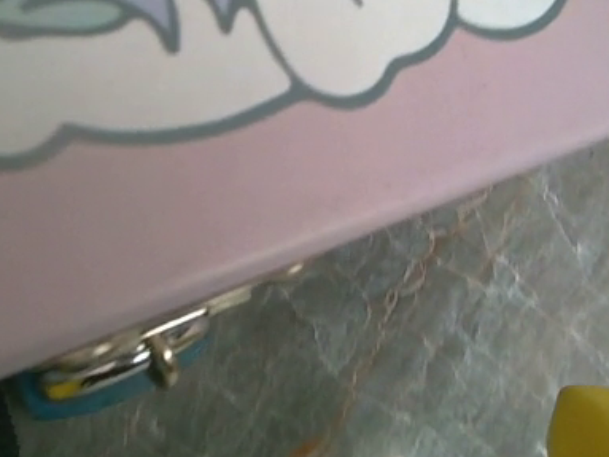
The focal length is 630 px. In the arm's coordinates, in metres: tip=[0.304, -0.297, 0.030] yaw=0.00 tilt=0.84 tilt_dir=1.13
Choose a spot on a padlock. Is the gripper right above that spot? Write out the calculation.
Padlock: pixel (78, 386)
Spot straight below the gripper: (232, 408)
Error right in the picture ~ -0.028 m
Error up in the picture ~ 0.004 m
Picture right, in the arm's axes = (cos(yaw), sin(yaw)) = (cos(0.00), sin(0.00)) = (1.000, 0.000)
Picture up, in the arm's axes = (-sin(yaw), cos(yaw)) = (0.000, 1.000)
Move = error right * picture right + error up * picture up = -0.028 * (1.000, 0.000) + 0.004 * (0.000, 1.000) = (-0.028, 0.004) m
New position = tip + move = (0.304, -0.297) + (-0.028, 0.004) = (0.276, -0.293) m
Length of the move = sqrt((-0.028)**2 + 0.004**2) = 0.028 m
Lined up (within 0.02 m)? 0.028 >= 0.02, so no
